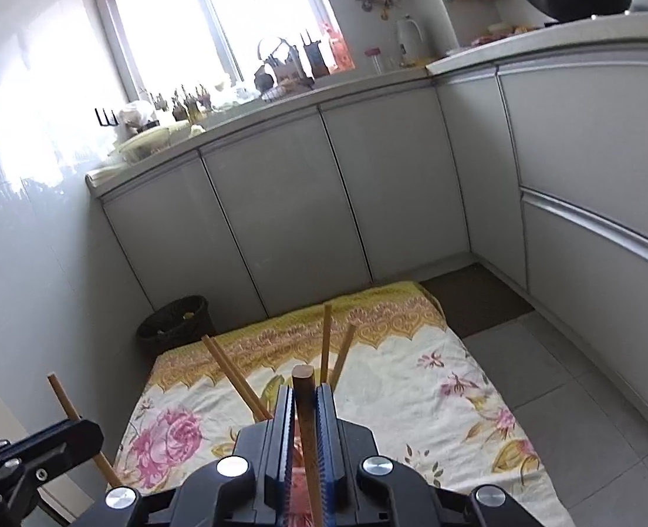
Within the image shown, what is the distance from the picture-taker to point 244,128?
1081 millimetres

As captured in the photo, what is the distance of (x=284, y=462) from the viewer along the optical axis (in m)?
0.077

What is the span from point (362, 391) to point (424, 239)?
2.898 ft

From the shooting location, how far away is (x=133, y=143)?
120.9 cm

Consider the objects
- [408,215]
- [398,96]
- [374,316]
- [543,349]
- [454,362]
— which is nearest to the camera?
[454,362]

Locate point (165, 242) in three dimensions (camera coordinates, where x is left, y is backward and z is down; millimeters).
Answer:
(547, -1173, -82)

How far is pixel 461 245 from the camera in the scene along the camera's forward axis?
1.320 metres

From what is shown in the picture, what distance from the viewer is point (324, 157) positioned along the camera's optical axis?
1146mm

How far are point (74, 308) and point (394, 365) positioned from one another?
0.826 meters

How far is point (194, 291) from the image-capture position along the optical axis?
1246 millimetres

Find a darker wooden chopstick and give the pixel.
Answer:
(312, 477)

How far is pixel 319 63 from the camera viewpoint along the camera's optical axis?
4.958 ft

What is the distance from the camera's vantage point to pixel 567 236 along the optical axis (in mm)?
696

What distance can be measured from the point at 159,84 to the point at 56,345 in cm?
145.1

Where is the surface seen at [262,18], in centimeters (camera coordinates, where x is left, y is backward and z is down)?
(28.8, -151.3, -125.7)

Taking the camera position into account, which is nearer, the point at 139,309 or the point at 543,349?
the point at 543,349

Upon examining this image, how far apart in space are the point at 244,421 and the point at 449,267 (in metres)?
1.056

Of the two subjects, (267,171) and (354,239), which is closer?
(267,171)
